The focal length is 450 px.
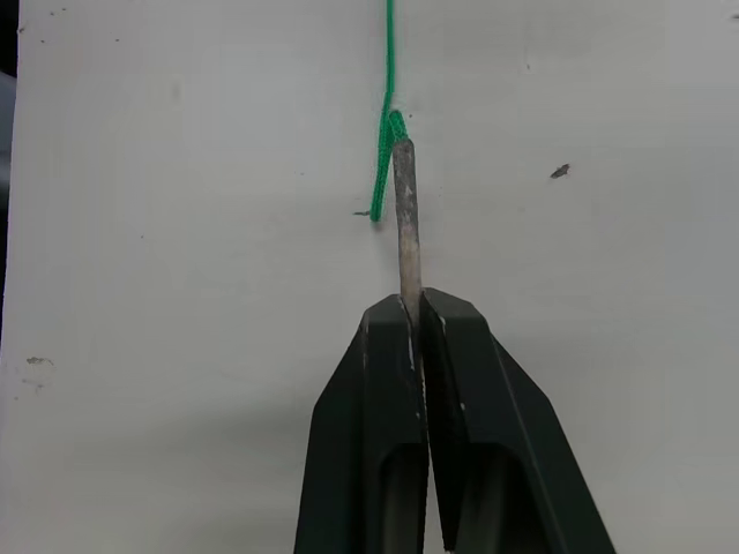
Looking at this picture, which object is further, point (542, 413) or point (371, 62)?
point (371, 62)

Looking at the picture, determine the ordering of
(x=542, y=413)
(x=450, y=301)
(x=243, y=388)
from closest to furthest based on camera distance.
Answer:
1. (x=542, y=413)
2. (x=450, y=301)
3. (x=243, y=388)

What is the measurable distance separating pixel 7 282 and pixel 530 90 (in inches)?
6.50

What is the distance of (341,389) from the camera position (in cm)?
7.0

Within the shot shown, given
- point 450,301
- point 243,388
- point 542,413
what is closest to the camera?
point 542,413

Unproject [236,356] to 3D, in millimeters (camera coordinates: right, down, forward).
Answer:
(-35, 22, 119)

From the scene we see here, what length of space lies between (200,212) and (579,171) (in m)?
0.114

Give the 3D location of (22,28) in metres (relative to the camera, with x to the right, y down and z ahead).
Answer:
(-0.114, -0.081, 0.147)

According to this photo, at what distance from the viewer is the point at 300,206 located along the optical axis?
5.16 inches

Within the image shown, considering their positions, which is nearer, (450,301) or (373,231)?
(450,301)

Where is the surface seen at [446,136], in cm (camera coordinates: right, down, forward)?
(2.3, -4.1, 13.4)

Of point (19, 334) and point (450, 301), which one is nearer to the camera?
point (450, 301)

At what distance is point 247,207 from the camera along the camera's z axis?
13.1 cm

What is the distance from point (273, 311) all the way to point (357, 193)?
4.1cm

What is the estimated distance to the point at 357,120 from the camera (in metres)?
0.137

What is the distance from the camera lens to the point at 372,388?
0.212ft

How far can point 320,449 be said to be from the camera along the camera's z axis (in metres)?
0.062

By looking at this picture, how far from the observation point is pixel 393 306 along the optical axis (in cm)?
8.4

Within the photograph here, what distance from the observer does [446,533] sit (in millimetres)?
69

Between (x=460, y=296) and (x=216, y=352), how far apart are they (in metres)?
0.066

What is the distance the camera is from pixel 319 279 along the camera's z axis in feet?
0.410

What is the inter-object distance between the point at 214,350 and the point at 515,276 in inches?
3.29
